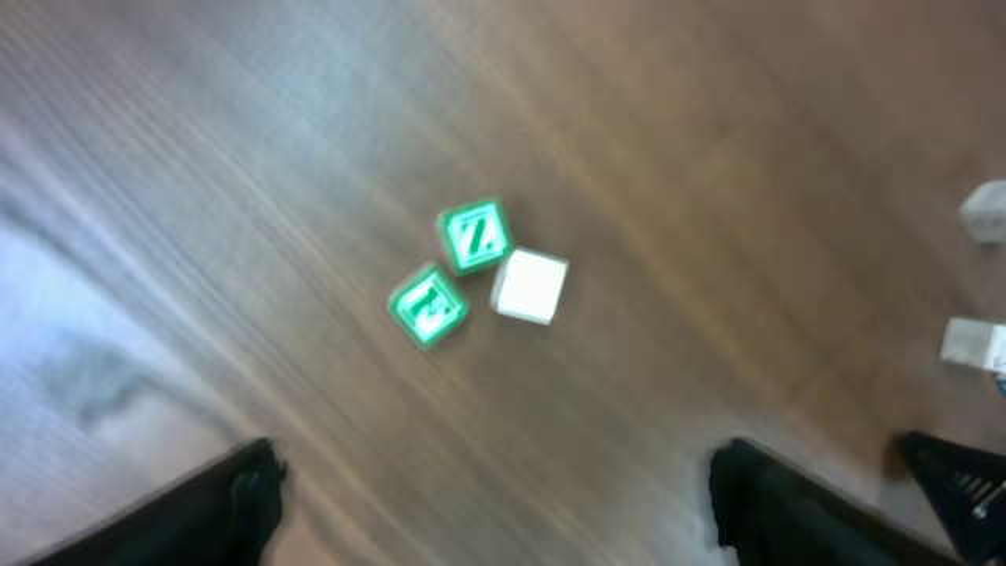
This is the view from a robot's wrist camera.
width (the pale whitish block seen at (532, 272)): 3 cm
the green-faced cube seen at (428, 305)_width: 3 cm
